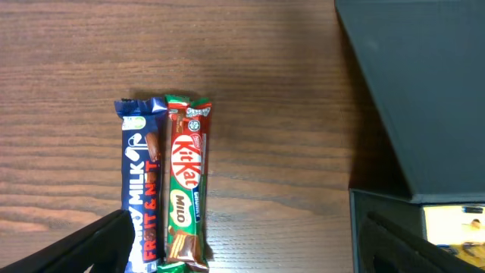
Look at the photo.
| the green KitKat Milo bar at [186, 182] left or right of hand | left |
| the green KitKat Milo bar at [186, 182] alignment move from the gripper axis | 43 millimetres left, 41 millimetres down |
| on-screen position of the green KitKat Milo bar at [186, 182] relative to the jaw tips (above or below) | above |
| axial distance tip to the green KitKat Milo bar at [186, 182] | 82 millimetres |
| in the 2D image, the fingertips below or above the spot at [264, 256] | above |
